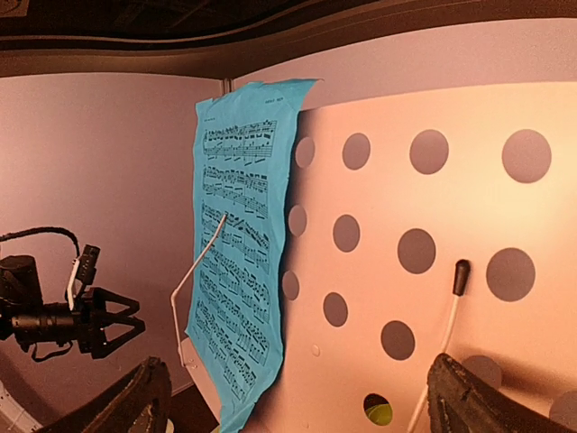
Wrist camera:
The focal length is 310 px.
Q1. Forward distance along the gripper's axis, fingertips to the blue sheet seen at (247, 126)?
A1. 17 cm

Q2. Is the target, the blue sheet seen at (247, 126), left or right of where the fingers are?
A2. left

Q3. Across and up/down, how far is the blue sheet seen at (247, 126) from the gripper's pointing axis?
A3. left: 4 cm, up: 6 cm

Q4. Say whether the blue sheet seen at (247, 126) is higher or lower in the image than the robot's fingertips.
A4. higher

